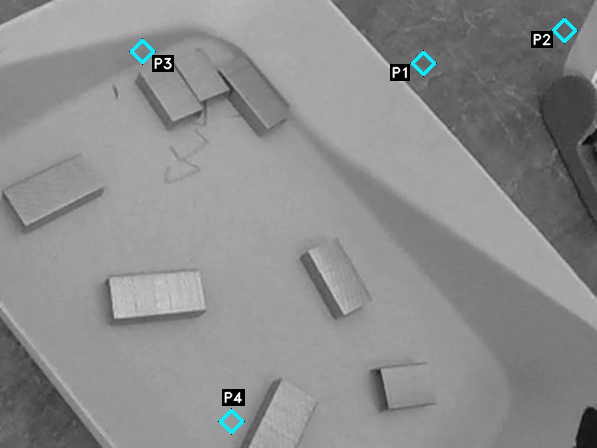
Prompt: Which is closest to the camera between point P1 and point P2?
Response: Point P1

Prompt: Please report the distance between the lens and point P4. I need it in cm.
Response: 18.9 cm

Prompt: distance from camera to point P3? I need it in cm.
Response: 21.5 cm

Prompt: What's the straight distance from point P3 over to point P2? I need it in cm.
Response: 21.4 cm

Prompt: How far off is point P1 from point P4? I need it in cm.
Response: 16.6 cm

